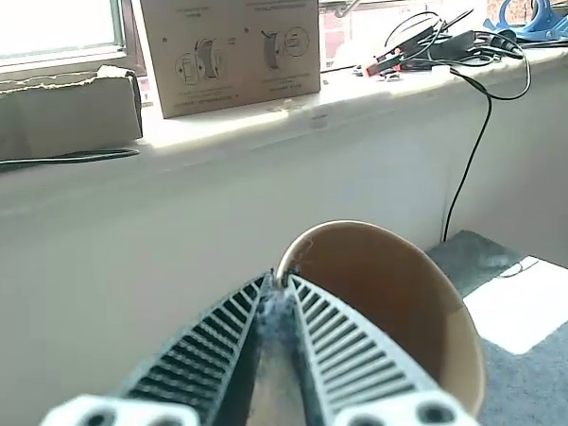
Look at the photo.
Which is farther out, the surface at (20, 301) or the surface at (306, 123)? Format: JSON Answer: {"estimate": "surface at (306, 123)"}
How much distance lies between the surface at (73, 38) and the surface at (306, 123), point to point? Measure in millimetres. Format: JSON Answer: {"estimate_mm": 365}
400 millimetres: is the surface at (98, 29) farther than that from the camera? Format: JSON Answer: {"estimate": true}
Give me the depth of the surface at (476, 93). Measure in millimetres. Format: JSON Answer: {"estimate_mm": 620}
